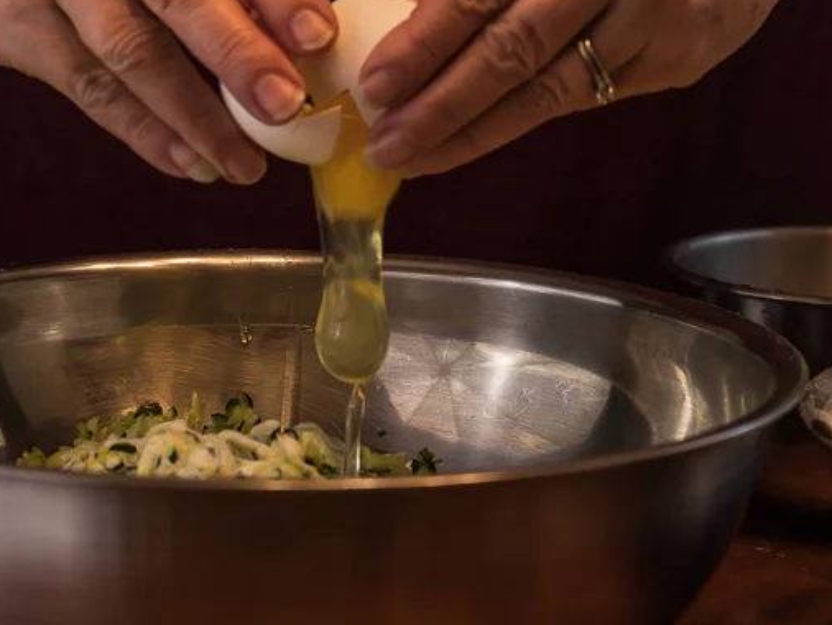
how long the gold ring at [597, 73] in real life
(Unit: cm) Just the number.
2.0
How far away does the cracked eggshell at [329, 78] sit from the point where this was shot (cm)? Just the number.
56.0
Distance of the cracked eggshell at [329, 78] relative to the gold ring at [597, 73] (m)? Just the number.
0.080
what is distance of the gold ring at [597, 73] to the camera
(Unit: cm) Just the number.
58.0
